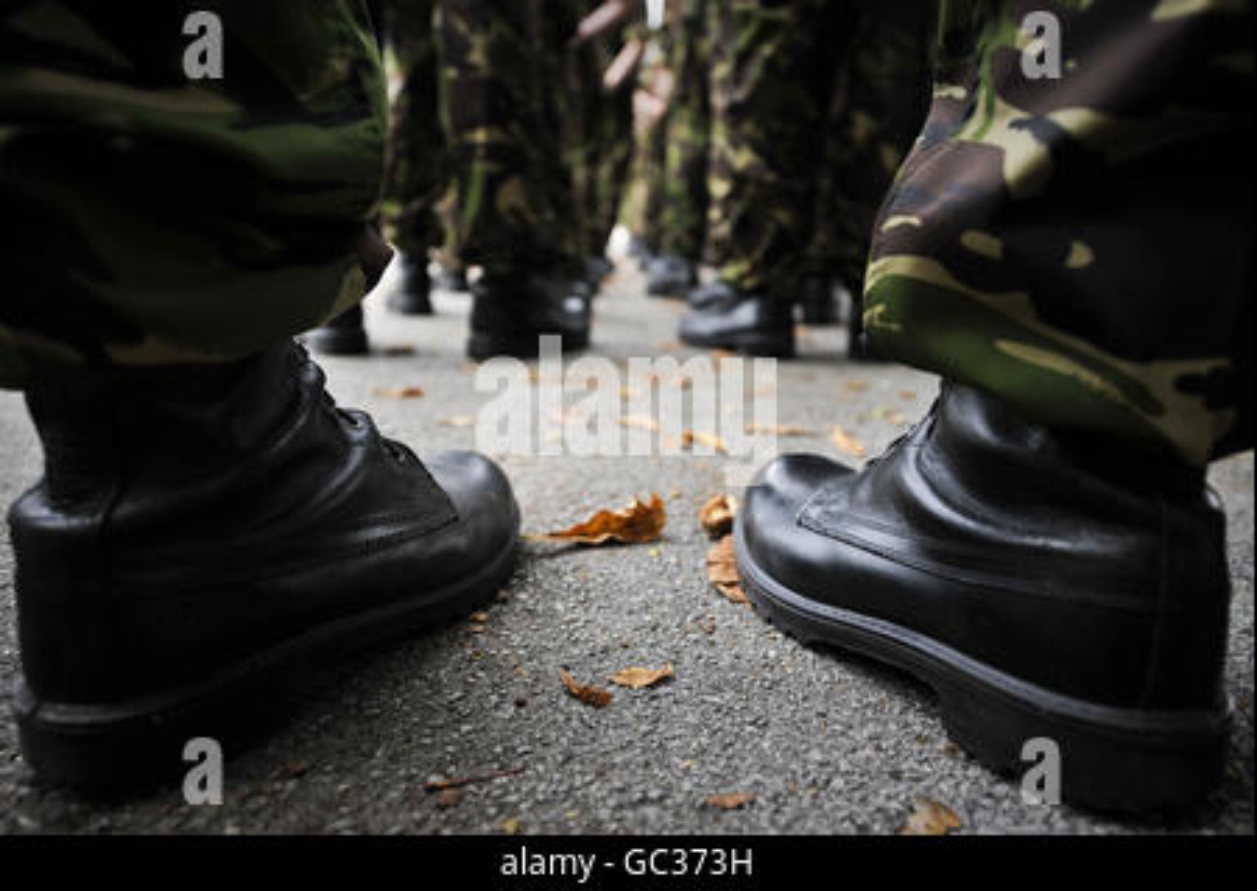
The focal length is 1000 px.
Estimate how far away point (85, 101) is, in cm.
40.3
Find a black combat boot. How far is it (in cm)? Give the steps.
Location: (222, 557)
Endpoints: (20, 641), (479, 456)
Size in the image = sqrt((479 - 20)^2 + (641 - 456)^2) = 495 px
Real size ≈ 23.3 cm
Depth = focal length * real size / size in the image = 1000 * 23.3 / 495 = 47.1 cm
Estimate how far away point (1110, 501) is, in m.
0.452
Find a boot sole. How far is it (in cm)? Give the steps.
Location: (1023, 710)
Endpoints: (744, 582), (1208, 789)
Size in the image = sqrt((1208 - 744)^2 + (789 - 582)^2) = 508 px
Real size ≈ 23.3 cm
Depth = focal length * real size / size in the image = 1000 * 23.3 / 508 = 45.9 cm
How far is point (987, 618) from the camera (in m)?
0.489
